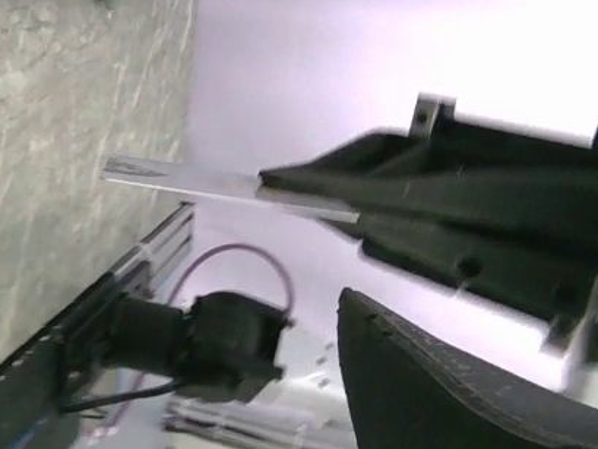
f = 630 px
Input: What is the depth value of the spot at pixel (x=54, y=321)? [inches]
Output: 17.4 inches
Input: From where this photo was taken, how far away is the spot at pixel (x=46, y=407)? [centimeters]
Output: 43.8 centimeters
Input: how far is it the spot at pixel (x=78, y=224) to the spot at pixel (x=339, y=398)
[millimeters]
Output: 248 millimeters
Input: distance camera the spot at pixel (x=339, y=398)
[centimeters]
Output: 51.7 centimeters
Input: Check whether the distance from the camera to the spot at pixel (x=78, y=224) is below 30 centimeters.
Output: No
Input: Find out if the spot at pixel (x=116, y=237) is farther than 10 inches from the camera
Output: Yes
